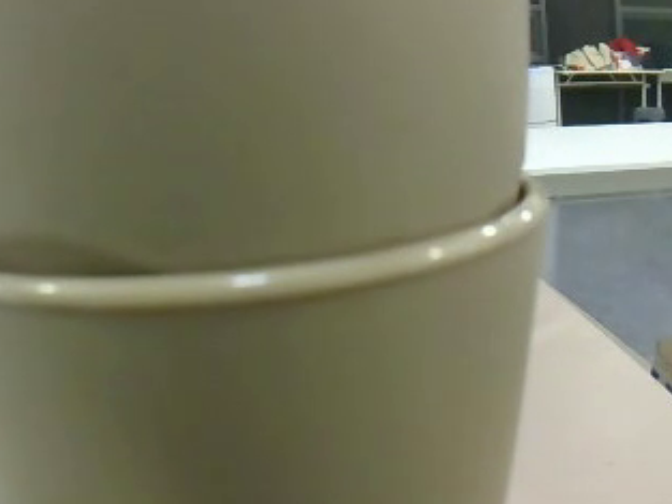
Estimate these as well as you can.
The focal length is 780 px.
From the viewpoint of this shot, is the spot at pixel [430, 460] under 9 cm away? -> yes
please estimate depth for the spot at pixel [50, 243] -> 6.1 cm
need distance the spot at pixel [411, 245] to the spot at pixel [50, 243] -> 3.1 cm
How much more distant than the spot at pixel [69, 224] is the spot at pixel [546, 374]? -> 69.3 cm
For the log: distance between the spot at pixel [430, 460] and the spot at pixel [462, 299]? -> 1.7 cm
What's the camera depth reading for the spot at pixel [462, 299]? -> 6.8 cm
